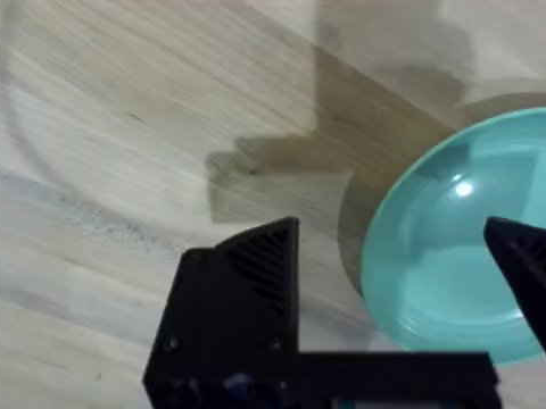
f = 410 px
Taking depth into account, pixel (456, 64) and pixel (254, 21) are 10.5 centimeters apart.
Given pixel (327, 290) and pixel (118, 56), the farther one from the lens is pixel (327, 290).
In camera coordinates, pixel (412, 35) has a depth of 20.4 centimeters.
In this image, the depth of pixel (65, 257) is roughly 25.6 centimeters.
